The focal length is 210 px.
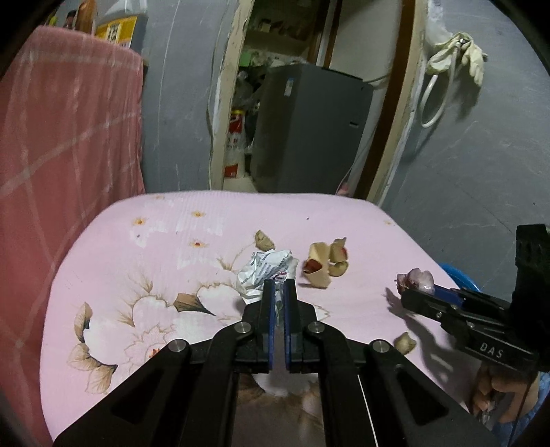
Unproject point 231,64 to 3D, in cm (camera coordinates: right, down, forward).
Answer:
(-12.2, -45.9, 43.2)

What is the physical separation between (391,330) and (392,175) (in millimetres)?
889

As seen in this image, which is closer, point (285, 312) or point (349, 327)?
point (285, 312)

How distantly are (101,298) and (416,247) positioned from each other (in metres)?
0.376

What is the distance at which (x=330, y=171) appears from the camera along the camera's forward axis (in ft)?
3.877

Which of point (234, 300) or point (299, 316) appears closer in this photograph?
point (299, 316)

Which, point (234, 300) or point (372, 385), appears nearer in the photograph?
point (372, 385)

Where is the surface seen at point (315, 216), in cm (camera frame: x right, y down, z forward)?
(5.2, -2.1, 28.1)

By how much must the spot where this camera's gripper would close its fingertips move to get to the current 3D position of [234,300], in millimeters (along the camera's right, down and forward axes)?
(-31, 17, 21)

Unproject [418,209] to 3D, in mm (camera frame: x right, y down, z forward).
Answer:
(647, -103, 804)

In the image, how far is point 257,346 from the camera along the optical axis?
70mm

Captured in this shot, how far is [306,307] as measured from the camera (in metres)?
0.093

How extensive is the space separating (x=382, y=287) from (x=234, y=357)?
176 millimetres

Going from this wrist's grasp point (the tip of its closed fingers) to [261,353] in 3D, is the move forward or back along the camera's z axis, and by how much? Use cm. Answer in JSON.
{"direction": "back", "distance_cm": 6.4}

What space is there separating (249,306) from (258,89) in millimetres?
1535

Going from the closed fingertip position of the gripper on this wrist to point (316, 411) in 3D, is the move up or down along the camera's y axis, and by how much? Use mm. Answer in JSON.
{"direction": "down", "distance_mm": 68}

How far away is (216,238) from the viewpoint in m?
0.209

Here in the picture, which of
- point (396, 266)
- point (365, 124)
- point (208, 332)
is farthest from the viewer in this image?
point (365, 124)

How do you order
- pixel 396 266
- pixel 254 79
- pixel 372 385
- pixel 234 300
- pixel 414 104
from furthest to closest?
pixel 254 79 > pixel 414 104 > pixel 396 266 > pixel 234 300 > pixel 372 385

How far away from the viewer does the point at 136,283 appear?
0.137 m

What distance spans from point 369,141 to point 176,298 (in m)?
1.253

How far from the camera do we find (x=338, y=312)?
0.154 meters

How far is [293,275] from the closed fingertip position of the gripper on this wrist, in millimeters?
13

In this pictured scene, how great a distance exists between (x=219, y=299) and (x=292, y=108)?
99.1cm

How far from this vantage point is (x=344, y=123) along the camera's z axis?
3.340 feet

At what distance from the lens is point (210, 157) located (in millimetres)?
584

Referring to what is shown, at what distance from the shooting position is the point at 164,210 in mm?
218
